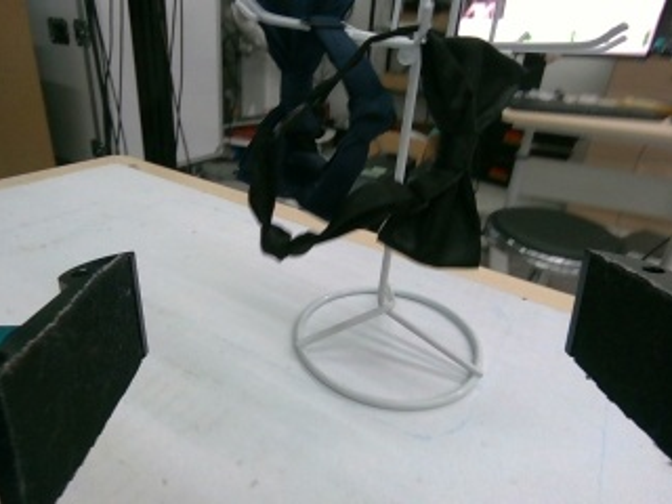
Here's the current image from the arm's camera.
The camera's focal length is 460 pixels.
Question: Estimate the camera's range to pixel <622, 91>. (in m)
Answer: 2.109 m

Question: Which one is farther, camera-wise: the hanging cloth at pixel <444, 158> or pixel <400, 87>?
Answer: pixel <400, 87>

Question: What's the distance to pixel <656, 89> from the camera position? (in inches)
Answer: 80.5 in

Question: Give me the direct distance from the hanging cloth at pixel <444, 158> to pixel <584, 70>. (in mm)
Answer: 2518 mm

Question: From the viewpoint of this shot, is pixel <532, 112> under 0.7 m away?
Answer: nope

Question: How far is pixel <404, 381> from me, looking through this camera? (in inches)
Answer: 12.1 in

